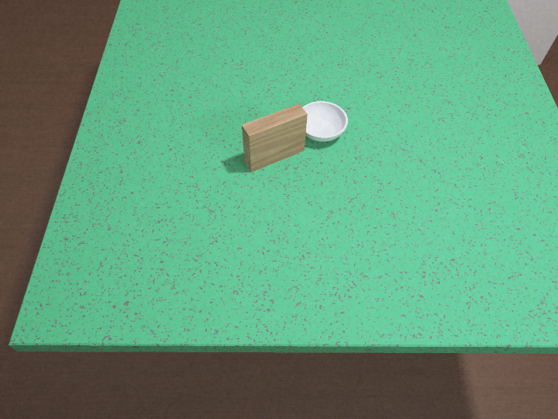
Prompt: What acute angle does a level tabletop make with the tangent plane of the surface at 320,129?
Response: Approx. 0°.

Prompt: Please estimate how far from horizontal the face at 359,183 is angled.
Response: Approx. 0°.

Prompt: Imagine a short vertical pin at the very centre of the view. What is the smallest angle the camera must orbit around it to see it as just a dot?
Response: Approx. 34°.

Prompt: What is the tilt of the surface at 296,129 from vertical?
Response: Approx. 0°.

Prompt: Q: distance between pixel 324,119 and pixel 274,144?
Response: Approx. 5 inches.

